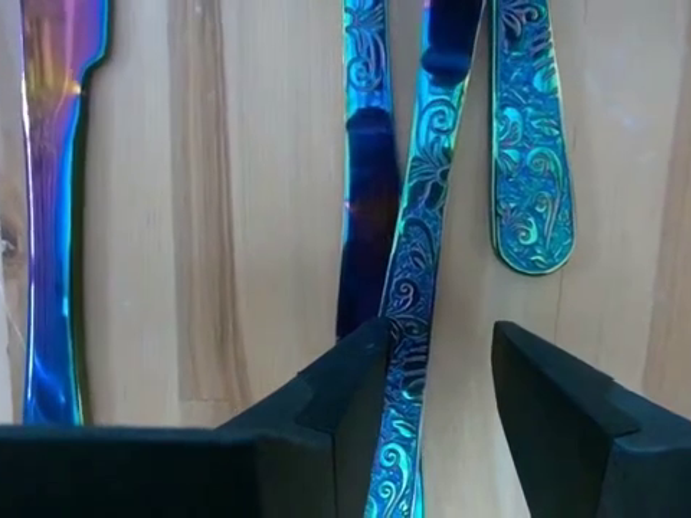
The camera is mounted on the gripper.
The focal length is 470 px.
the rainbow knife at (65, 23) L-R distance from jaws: left 8.6 centimetres
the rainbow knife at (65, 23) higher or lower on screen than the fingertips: higher
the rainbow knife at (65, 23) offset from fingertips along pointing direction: 2.1 centimetres
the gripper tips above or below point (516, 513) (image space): above
